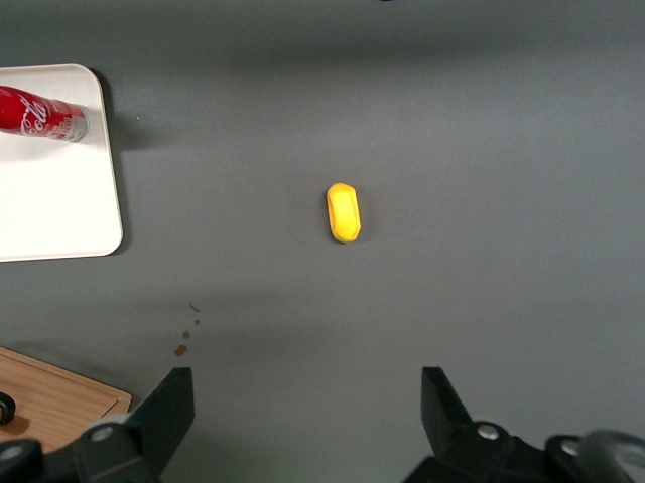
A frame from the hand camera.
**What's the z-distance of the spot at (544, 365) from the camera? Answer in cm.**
Approximately 61.1 centimeters.

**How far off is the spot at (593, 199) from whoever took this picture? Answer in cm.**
The camera is 56.8 centimeters from the spot at (593, 199).

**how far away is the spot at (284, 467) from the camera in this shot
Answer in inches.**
It's about 25.0 inches away.

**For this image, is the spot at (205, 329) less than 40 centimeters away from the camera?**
No

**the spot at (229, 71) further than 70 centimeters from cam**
No

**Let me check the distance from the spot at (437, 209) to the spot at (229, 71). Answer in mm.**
My estimate is 354 millimeters.

